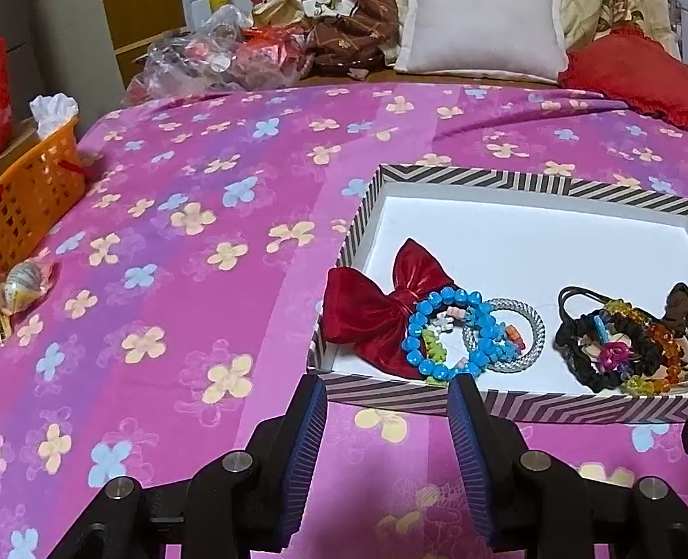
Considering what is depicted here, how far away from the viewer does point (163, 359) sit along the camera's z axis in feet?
0.902

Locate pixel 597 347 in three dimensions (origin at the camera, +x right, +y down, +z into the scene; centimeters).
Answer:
(16.1, 4.4, 21.9)

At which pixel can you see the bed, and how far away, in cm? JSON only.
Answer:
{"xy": [179, 209], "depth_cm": 39.3}

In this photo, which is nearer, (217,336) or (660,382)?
(660,382)

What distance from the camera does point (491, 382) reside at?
0.741 ft

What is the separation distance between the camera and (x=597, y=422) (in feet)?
0.622

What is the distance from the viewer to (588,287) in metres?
0.267

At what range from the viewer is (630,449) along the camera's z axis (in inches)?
6.90

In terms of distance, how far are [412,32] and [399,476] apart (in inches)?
36.04

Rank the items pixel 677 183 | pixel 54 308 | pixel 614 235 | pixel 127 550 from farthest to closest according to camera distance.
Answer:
pixel 677 183 > pixel 54 308 > pixel 614 235 > pixel 127 550

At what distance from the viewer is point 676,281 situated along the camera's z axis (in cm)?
25.5

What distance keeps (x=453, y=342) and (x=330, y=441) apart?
3.97 inches

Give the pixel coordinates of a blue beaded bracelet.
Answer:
(451, 330)

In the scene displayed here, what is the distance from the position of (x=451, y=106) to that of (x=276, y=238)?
0.345 m

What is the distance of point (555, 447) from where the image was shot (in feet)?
0.621

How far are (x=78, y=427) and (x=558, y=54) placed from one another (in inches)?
40.95

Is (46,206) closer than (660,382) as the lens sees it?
No

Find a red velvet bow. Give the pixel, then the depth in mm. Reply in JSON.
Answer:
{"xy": [372, 301], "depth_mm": 248}

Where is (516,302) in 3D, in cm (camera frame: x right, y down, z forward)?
(11.9, 1.6, 26.2)

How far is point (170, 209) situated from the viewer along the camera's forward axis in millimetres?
397
